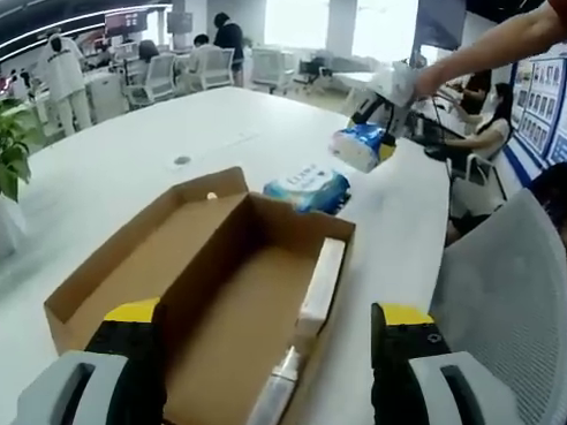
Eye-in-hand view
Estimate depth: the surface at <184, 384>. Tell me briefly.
The camera is 203 millimeters from the surface at <184, 384>.
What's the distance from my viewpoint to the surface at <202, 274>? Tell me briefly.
Roughly 263 millimeters.
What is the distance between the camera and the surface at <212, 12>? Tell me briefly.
4724 millimeters, roughly.
